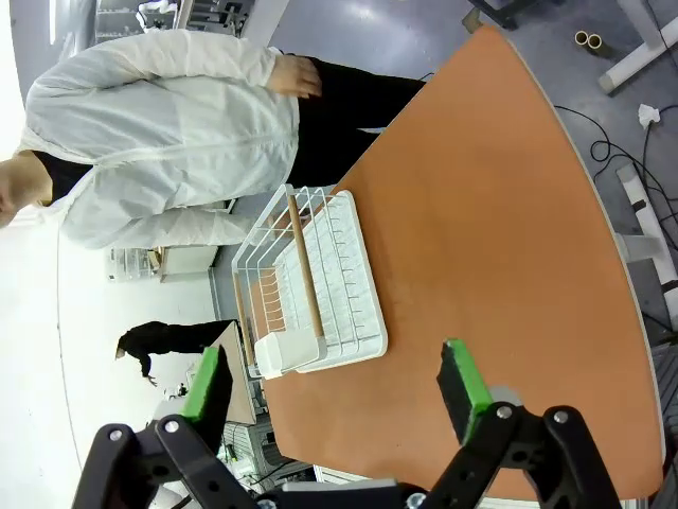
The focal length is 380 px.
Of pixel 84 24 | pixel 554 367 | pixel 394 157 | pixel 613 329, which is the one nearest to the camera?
pixel 613 329

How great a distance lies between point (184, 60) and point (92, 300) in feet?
11.79

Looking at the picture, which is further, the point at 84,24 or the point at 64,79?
the point at 84,24

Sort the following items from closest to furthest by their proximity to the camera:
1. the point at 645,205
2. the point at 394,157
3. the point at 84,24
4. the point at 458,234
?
the point at 458,234 < the point at 394,157 < the point at 645,205 < the point at 84,24

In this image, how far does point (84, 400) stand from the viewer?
2.92 m

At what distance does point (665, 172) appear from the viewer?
782 mm

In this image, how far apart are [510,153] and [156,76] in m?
0.67

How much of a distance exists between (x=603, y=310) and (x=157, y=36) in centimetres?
85.3

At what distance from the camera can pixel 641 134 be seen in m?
0.84

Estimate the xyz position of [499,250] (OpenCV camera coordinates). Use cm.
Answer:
(20.3, -1.4, 45.8)

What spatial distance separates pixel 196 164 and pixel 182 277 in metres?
3.64

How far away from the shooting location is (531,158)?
1.335ft

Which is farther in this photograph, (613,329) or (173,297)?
(173,297)

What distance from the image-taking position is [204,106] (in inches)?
27.64

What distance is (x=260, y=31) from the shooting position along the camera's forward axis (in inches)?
130.69

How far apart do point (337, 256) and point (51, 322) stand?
3.65 meters

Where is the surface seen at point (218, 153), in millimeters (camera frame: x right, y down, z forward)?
(-253, -227, 754)

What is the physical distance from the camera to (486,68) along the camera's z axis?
44.8 centimetres

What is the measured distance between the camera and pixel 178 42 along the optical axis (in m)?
0.62

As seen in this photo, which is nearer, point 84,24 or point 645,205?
point 645,205

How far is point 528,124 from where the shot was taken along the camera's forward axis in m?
0.40

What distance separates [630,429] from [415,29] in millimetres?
2038

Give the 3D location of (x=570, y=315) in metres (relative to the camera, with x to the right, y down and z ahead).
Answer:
(0.255, 0.059, 0.369)
